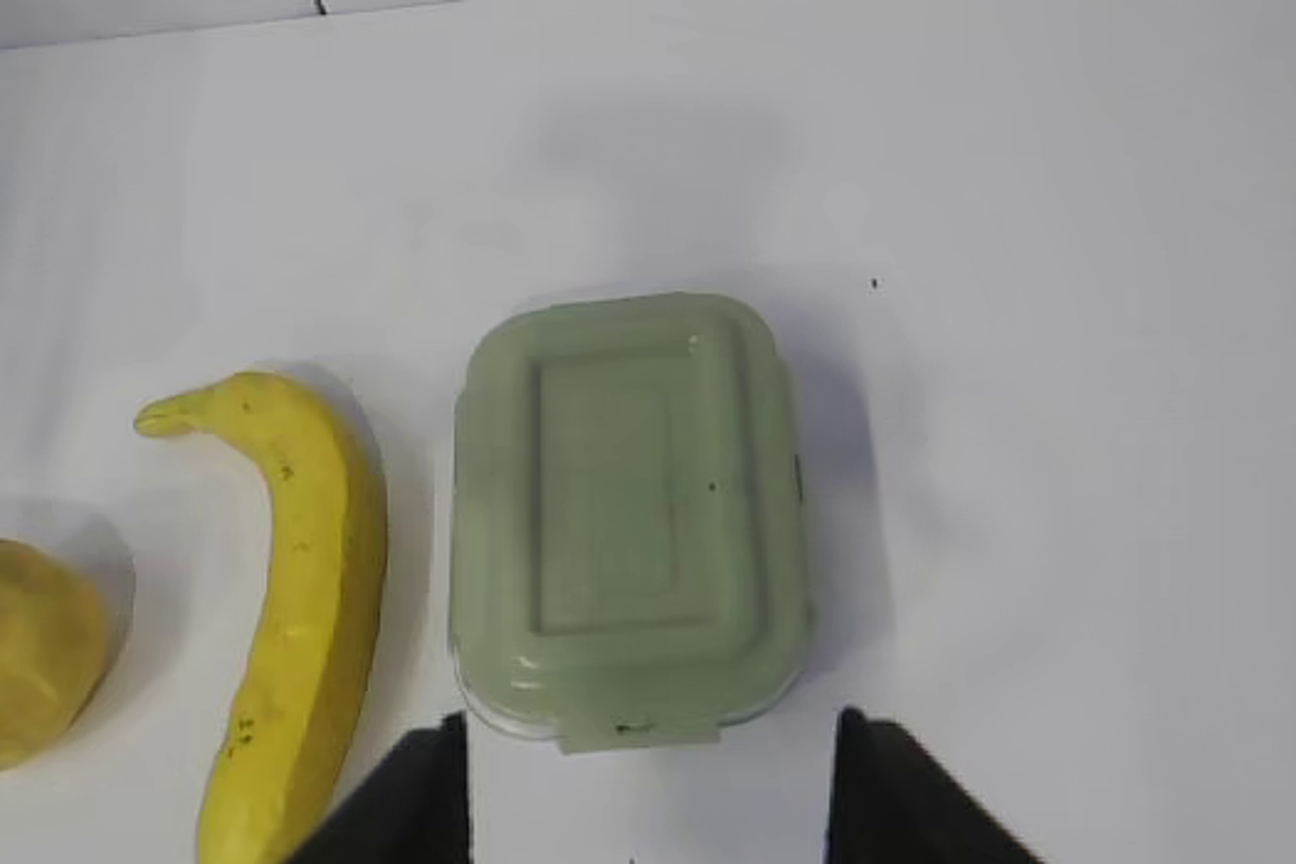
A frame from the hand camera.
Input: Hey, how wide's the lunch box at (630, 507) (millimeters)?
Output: Probably around 106 millimeters.
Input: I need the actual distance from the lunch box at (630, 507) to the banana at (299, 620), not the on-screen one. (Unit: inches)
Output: I'd say 4.4 inches.
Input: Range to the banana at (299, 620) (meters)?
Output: Roughly 0.380 meters.
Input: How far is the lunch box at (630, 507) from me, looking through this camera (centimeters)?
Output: Around 35.9 centimeters.
